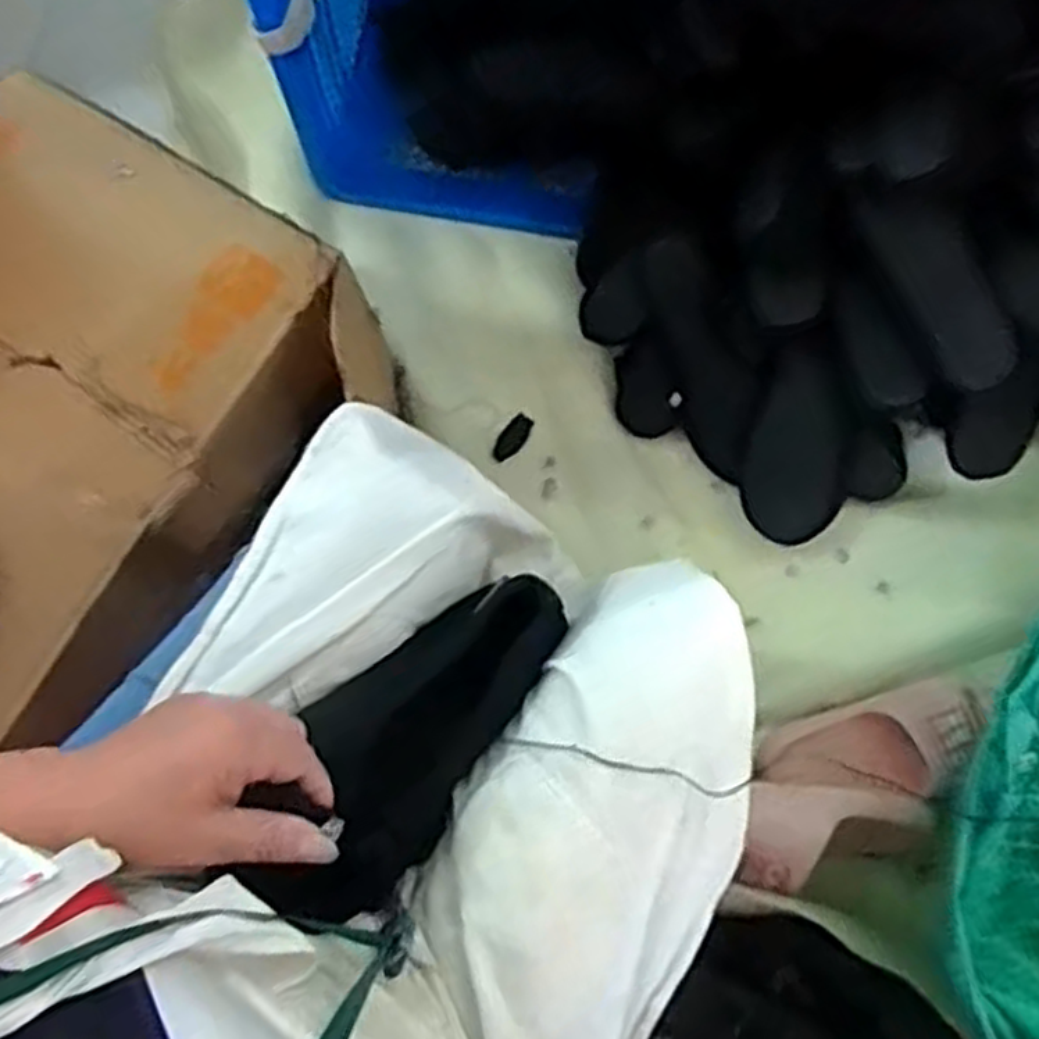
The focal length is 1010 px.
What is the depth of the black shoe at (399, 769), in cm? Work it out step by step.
Edges: (502, 580), (289, 918)
Physical size parallel to the image plane ≈ 22.1 cm
Apparent size = √((502 - 289)² + (918 - 580)²) = 400 px
Depth = focal length × physical size / apparent size = 1010 × 22.1 / 400 = 55.8 cm
